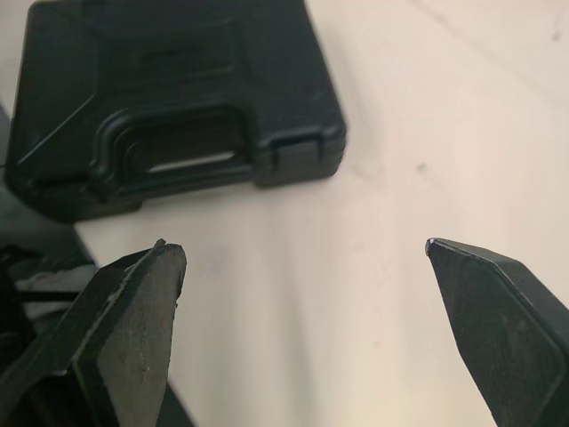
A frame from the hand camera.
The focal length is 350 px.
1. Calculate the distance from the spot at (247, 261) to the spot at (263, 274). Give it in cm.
I get 1.4 centimetres.
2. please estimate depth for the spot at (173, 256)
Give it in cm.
9.4 centimetres or so.
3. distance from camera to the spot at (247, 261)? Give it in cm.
The depth is 23.6 centimetres.
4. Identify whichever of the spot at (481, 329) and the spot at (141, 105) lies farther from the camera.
It would be the spot at (141, 105).
